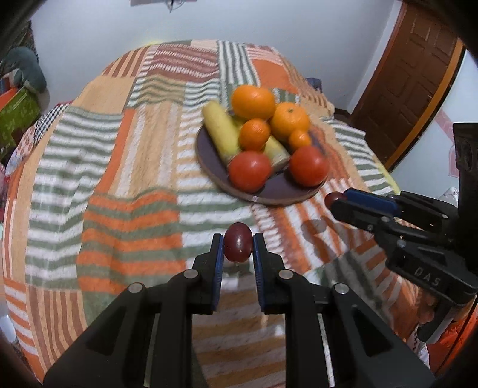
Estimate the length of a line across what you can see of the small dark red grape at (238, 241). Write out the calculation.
Actual span ≈ 2.7 cm
Edge pixels: (238, 222), (238, 262)
Apparent span = 262 - 222 = 40 px
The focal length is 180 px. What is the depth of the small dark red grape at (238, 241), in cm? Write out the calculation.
Depth = focal length × actual span / apparent span = 180 × 2.7 / 40 = 12.2 cm
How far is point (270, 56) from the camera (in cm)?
50.3
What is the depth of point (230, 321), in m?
0.124
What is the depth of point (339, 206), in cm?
12.8
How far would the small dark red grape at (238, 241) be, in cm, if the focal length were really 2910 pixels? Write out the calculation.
Depth = focal length × actual span / apparent span = 2910 × 2.7 / 40 = 196.4 cm
